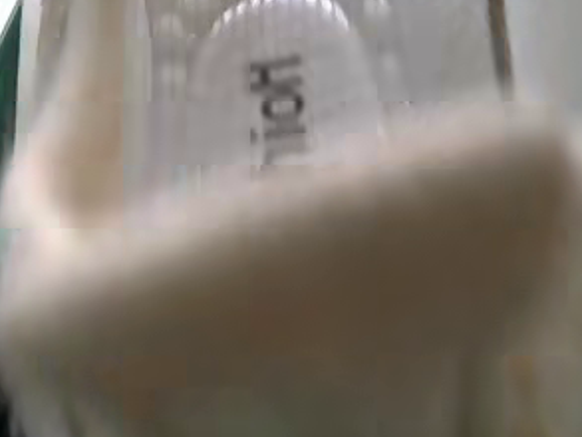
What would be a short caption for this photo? Blurry beige shape before white lettered object
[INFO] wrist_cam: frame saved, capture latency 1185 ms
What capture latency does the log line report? The log line reports a capture latency of 1185 ms.
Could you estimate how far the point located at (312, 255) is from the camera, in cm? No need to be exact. 7 cm.
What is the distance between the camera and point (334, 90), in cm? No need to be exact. 7 cm.
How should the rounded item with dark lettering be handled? Grip it gently by its edges so that the printing isn't scuffed.
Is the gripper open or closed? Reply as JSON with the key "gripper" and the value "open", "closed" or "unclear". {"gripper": "unclear"}
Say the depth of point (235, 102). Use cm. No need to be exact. 7 cm.
